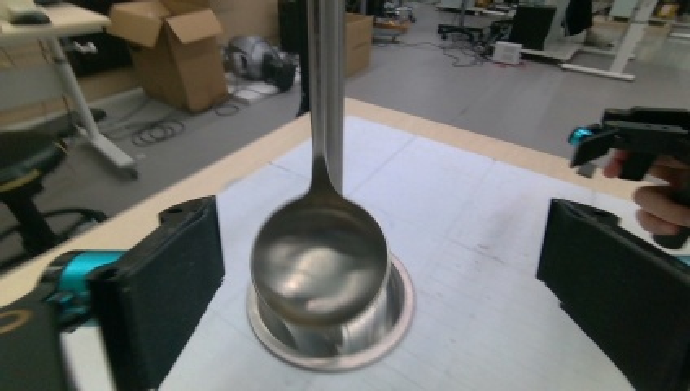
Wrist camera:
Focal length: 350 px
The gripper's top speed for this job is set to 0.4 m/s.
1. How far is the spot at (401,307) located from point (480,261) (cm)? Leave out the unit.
10.4
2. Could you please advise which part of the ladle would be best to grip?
Its long, upright handle
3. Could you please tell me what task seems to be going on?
Handling a ladle with a gripper
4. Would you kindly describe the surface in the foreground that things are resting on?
A white-covered table with a light wood edge
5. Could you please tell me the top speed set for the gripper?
0.4 m/s
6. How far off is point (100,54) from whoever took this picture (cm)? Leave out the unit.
206.2
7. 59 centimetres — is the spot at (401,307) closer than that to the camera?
yes
